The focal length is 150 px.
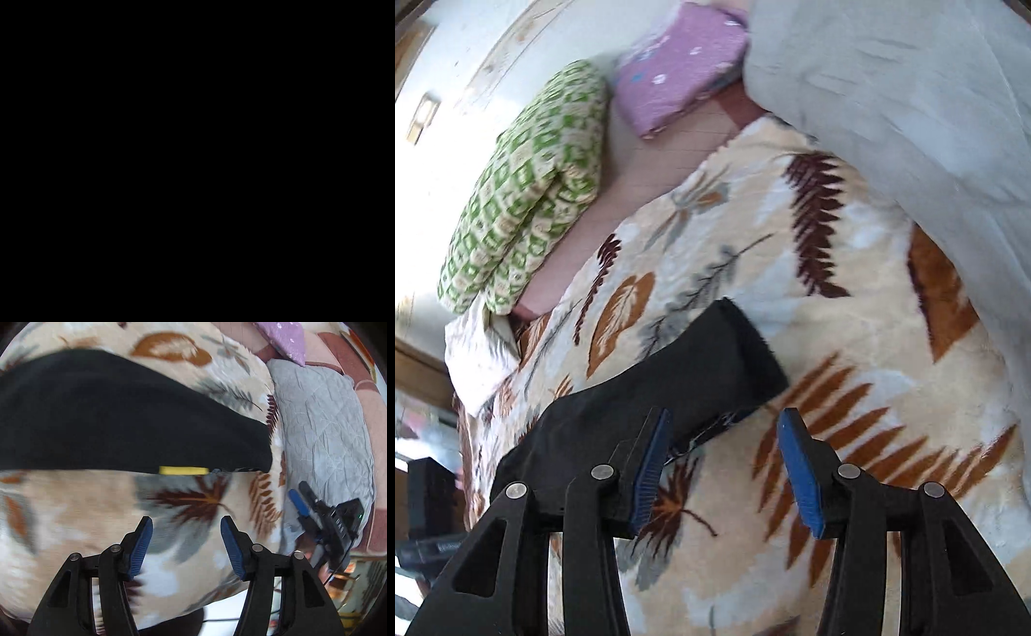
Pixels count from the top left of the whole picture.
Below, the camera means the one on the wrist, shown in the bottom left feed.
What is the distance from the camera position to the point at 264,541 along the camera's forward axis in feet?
0.87

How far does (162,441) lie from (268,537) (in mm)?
291

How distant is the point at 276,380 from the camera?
1.108 feet

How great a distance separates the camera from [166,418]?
0.534 ft

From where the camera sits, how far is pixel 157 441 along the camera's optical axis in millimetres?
158

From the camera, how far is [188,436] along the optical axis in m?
0.18

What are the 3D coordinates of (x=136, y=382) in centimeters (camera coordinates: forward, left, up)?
(14.4, 5.9, 11.7)

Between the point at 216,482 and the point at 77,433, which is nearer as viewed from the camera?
the point at 77,433

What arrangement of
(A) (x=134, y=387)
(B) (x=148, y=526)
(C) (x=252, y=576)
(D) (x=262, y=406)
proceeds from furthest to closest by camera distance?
1. (D) (x=262, y=406)
2. (A) (x=134, y=387)
3. (B) (x=148, y=526)
4. (C) (x=252, y=576)

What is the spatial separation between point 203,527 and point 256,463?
0.15 m

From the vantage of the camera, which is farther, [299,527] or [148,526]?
[299,527]

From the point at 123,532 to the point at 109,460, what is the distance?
0.248ft

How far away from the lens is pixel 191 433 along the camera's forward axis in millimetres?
180

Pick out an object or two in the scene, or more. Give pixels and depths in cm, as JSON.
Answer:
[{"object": "leaf-print blanket", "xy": [97, 515], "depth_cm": 12.7}]

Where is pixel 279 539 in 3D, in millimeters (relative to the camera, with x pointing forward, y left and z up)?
(314, -246, -155)

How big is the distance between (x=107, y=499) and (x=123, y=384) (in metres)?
0.13

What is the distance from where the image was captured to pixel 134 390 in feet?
0.46

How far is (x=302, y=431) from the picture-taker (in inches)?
11.50
